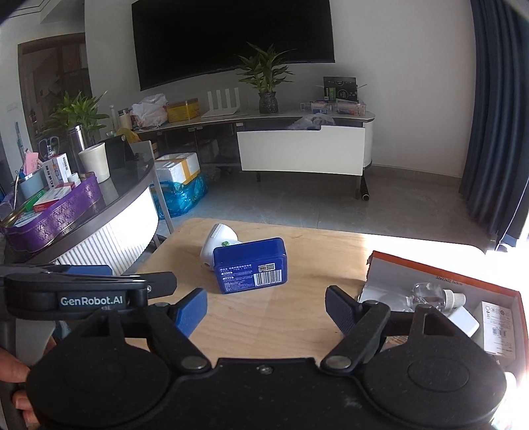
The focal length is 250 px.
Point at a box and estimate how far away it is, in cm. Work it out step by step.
Position in the image: (251, 270)
Edge pixels: (214, 271), (287, 260)
Span in pixels = sqrt((287 - 214)^2 + (271 - 260)^2) = 74 px
Actual span: about 8.9 cm
Distance = focal length * actual span / span in pixels = 250 * 8.9 / 74 = 30.1 cm
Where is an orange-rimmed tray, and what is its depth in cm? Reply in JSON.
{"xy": [439, 274], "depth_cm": 24.4}
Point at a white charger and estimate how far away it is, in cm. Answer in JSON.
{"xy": [463, 319], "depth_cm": 20.2}
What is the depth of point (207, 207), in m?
1.351
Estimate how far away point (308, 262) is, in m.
0.357
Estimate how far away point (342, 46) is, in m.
1.077
